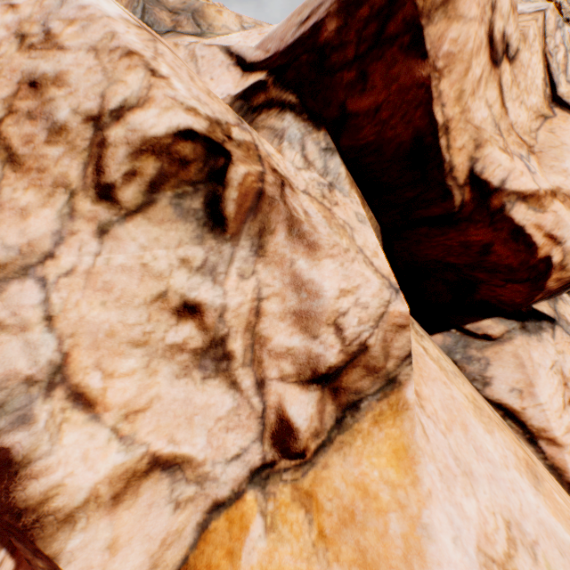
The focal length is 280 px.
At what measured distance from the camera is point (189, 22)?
12.4 meters

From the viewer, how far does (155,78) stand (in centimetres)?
399

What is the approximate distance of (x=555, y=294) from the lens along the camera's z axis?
8.34 m

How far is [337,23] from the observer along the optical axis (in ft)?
16.2

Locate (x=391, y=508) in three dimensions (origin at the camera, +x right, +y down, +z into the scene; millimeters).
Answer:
(1526, 3211, 4086)

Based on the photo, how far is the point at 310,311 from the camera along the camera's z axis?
4.72 m

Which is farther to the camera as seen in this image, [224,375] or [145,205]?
[224,375]

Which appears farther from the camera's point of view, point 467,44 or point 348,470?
point 467,44

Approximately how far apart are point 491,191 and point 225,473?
24.6 ft

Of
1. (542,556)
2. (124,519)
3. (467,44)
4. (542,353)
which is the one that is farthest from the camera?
(542,353)

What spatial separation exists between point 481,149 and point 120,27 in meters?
6.77

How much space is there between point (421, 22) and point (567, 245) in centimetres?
581

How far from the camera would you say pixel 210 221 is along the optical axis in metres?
4.27

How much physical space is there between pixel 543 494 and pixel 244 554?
510 cm

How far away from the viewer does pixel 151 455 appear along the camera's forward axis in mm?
4102

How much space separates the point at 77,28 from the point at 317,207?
4.35 metres

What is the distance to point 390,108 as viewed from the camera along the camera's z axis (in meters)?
5.42

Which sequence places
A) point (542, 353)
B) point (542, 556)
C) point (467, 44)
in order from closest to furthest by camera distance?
point (542, 556) < point (467, 44) < point (542, 353)

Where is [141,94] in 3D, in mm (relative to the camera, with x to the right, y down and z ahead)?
(-1973, -2609, 3910)

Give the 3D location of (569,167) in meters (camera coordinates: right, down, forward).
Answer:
(6.93, -2.85, 6.95)

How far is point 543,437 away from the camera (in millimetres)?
7273

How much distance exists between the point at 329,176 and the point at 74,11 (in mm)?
4643

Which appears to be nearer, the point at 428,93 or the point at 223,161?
the point at 223,161
